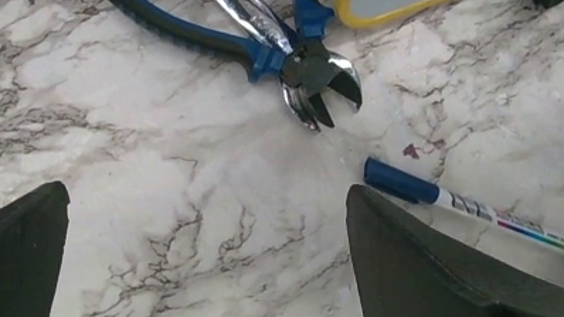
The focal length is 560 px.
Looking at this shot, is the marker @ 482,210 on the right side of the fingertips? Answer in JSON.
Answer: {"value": true}
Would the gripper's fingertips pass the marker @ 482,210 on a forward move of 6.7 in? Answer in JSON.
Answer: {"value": true}
